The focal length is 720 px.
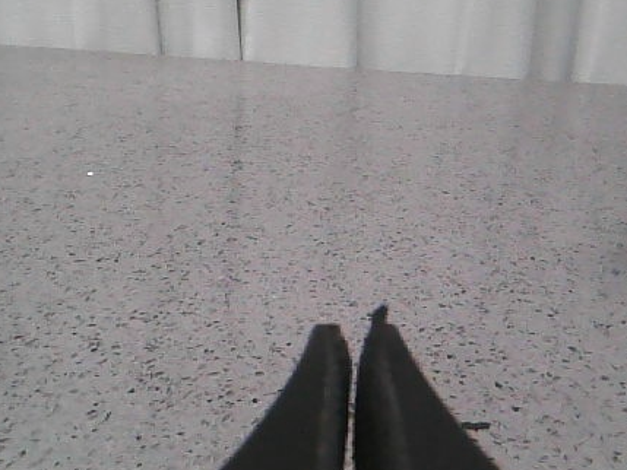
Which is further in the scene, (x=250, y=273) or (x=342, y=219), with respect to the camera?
(x=342, y=219)

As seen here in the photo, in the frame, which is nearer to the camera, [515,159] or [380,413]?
[380,413]

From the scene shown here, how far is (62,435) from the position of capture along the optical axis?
0.233m

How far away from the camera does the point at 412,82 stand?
24.21 inches

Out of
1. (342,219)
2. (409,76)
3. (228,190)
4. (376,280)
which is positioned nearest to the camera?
(376,280)

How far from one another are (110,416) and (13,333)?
6.3 cm

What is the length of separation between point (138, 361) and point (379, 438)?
192mm

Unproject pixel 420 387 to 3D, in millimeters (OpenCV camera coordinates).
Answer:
(14, 19, 93)

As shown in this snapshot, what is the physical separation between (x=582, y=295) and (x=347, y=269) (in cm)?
10.4

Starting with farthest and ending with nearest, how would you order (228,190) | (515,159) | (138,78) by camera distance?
(138,78) → (515,159) → (228,190)

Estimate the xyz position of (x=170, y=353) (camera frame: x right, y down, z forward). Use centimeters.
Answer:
(-5.1, 4.2, 26.9)

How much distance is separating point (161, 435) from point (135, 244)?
0.126 m

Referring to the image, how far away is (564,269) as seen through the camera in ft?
1.093

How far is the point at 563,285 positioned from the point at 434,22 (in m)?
0.385

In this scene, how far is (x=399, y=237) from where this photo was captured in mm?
355

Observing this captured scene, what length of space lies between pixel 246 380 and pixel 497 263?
0.140 metres

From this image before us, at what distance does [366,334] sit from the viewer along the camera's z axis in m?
0.108

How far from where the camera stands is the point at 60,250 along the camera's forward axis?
333mm

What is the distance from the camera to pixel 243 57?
650 mm

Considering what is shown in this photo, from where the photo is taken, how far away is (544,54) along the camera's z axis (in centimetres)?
65.2

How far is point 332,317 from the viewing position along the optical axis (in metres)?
0.292

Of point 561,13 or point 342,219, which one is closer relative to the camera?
point 342,219

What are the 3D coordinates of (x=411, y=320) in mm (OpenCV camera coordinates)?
(40, 34, 292)
